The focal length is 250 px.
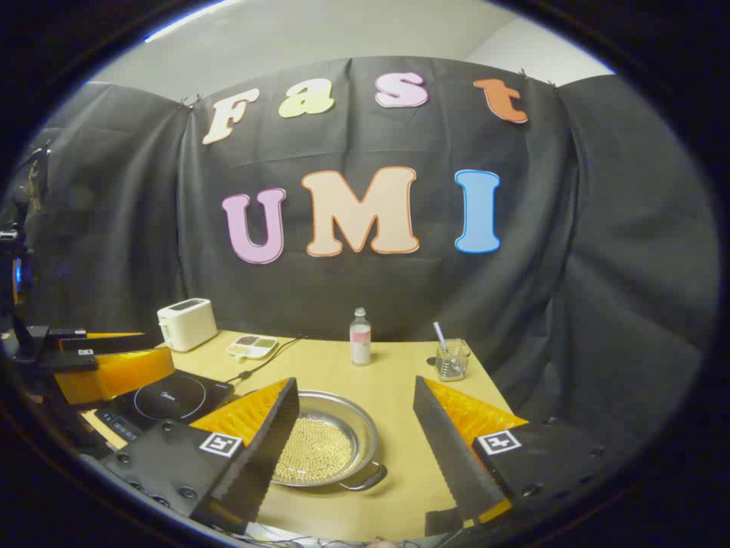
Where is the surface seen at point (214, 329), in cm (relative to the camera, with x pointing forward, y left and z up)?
(80.7, 59.0, -24.3)

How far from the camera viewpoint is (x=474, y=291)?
30.92 inches

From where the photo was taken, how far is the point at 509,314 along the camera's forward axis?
776mm

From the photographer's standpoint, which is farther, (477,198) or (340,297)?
(340,297)

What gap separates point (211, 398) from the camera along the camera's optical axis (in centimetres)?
40.6

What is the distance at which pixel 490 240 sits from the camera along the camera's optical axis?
731 mm

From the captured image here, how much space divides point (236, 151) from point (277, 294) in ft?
2.240

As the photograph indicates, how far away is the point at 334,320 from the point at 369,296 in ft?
0.556

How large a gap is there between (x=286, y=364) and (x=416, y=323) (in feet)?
1.554

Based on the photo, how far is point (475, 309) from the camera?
0.800 meters

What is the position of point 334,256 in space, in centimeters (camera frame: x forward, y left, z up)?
(81.2, 10.0, 6.5)

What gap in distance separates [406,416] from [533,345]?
663mm

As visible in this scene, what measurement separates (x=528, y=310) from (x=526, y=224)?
13.87 inches

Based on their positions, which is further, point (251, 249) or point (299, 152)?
point (251, 249)

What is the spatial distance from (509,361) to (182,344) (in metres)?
1.243

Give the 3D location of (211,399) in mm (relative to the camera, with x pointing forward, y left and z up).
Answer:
(403, 349, -321)

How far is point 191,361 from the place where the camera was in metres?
0.607

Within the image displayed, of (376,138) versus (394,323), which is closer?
(376,138)

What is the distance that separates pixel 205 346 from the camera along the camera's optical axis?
717 millimetres

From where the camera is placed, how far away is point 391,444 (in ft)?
1.222

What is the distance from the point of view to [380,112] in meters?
0.677
